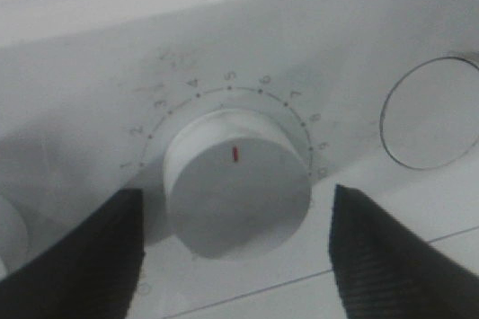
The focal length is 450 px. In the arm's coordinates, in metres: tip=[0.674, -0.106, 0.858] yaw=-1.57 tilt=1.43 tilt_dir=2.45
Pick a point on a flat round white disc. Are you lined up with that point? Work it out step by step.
Flat round white disc: pixel (437, 114)
Going straight down, the gripper lands at: (263, 215)
Gap right in the picture ~ -0.017 m (measured in the arm's xy plane; from this camera angle, the point appears right of the landing spot)
Gap up in the picture ~ -0.001 m
Picture right, in the arm's axes = (cos(yaw), sin(yaw)) = (cos(-1.57), sin(-1.57)) = (0.001, -1.000)
Picture up, in the arm's axes = (-sin(yaw), cos(yaw)) = (1.000, 0.001)
Move = gap right * picture right + gap up * picture up = -0.017 * (0.001, -1.000) + (-0.001) * (1.000, 0.001) = (-0.001, 0.017) m
Target = tip + move = (0.674, -0.106) + (-0.001, 0.017) = (0.673, -0.089) m
Distance to move = sqrt((-0.001)**2 + 0.017**2) = 0.017 m
Lined up (within 0.02 m)? 0.017 < 0.02, so yes
